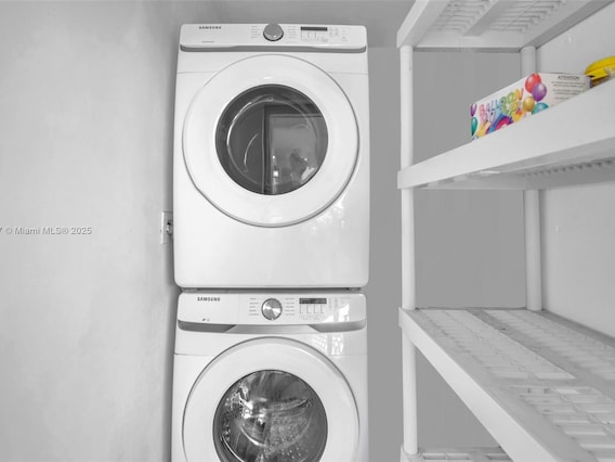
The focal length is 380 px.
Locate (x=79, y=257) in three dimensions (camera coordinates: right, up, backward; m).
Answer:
(-0.57, -0.07, -0.92)

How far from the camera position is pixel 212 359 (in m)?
1.28

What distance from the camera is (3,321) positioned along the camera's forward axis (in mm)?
751

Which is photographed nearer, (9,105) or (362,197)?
(9,105)

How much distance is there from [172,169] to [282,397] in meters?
0.94

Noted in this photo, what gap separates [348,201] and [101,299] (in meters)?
0.82

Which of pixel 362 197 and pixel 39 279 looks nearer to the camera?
pixel 39 279

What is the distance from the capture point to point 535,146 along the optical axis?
1.46ft

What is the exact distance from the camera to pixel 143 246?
120cm

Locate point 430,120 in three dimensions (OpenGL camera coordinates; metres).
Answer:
(0.57, 0.51, -1.77)

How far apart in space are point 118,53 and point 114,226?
488 mm

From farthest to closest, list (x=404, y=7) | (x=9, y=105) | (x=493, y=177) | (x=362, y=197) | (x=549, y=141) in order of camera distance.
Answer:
(x=404, y=7)
(x=362, y=197)
(x=493, y=177)
(x=9, y=105)
(x=549, y=141)

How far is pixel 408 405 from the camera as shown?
116cm

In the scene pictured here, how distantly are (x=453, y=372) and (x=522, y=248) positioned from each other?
120cm

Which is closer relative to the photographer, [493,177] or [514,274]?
[493,177]

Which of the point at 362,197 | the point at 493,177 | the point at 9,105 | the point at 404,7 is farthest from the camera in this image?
the point at 404,7

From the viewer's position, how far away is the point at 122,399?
3.53 ft

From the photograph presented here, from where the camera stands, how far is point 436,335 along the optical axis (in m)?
0.93

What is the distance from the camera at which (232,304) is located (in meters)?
1.30

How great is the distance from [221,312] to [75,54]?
0.85 m

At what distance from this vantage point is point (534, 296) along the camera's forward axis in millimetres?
1226

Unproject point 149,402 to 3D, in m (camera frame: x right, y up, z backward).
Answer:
(-0.52, -0.57, -1.23)

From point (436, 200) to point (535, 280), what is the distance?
0.65m
